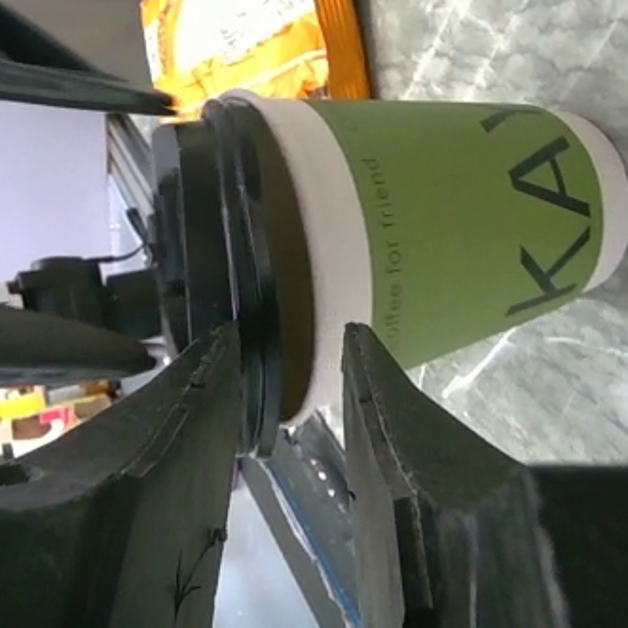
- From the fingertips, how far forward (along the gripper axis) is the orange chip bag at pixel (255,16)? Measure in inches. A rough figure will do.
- About 9 inches.
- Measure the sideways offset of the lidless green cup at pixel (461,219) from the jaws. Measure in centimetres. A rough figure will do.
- Right by 4 centimetres.
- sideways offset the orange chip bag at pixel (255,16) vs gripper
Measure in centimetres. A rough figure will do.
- Left by 3 centimetres.
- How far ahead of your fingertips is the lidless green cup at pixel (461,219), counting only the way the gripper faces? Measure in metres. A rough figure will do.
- About 0.03 metres.
